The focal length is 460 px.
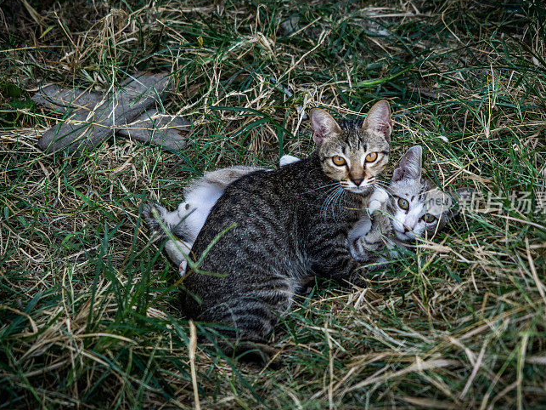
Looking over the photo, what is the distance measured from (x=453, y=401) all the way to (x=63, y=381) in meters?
1.69

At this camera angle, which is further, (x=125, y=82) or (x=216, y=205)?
(x=125, y=82)

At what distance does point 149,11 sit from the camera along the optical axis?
433 cm

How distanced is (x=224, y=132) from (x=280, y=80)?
66 centimetres

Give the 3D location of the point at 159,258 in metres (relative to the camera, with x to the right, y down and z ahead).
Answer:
(-0.79, 0.37, 3.22)

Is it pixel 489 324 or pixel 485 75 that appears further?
pixel 485 75

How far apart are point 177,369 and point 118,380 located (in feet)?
0.99

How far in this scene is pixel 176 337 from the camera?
2.41m

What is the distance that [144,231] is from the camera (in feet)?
10.8

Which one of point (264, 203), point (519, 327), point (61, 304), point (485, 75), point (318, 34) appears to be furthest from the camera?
point (318, 34)

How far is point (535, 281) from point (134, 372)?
191 centimetres

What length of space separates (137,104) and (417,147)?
237cm

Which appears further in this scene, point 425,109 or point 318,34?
point 318,34

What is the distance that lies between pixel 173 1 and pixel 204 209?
2444 mm

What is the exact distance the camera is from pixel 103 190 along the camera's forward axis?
3507 mm

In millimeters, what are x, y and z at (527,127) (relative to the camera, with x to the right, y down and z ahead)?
(1687, -515, 3046)

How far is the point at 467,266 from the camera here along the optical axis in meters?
2.50

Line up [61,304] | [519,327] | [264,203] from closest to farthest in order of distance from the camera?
1. [519,327]
2. [61,304]
3. [264,203]

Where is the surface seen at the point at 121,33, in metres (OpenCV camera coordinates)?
(-1.39, -1.57, 4.24)

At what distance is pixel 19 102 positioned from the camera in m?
3.83

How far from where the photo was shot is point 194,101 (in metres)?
4.09

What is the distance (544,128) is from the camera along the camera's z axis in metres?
2.98

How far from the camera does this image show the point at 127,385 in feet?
6.79
